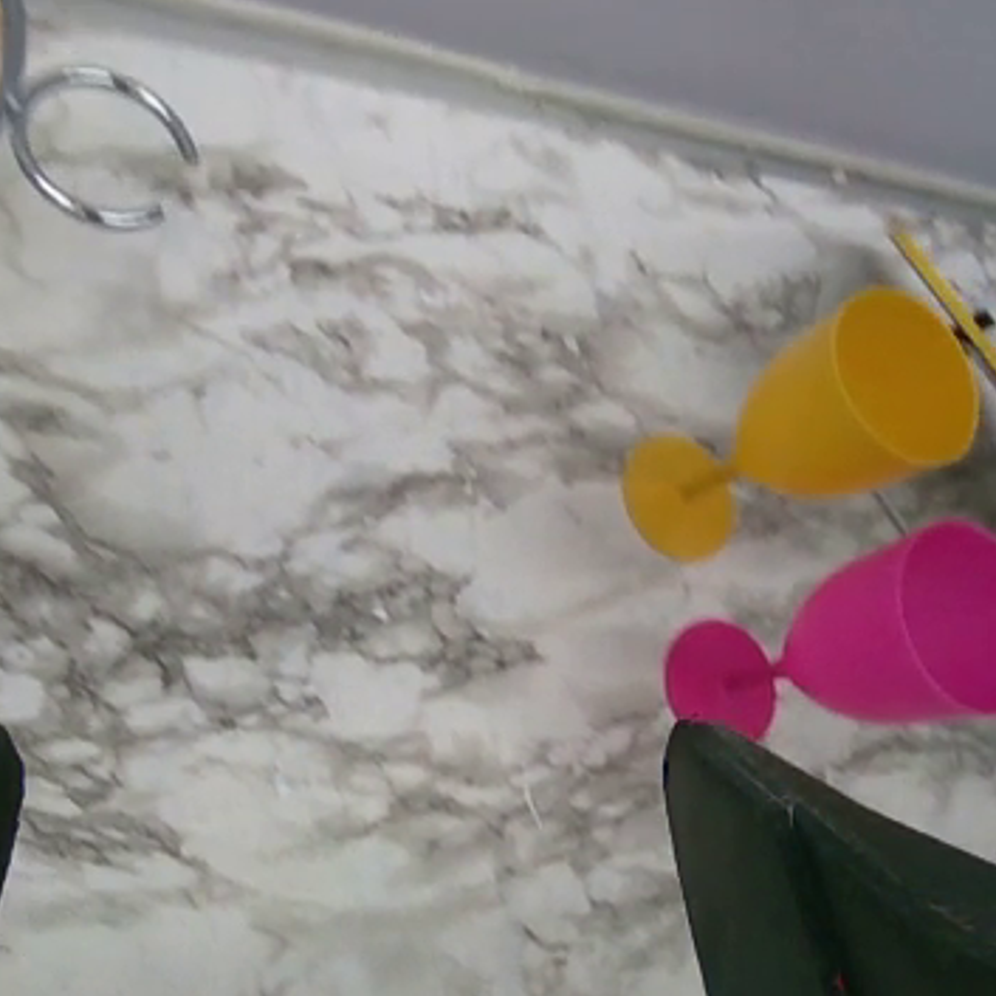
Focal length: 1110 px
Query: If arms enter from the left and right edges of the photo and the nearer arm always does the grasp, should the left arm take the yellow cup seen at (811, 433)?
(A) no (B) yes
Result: (A)
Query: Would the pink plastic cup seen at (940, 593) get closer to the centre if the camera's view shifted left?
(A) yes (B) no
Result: (B)
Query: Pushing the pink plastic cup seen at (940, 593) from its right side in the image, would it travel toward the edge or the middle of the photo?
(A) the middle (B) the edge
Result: (A)
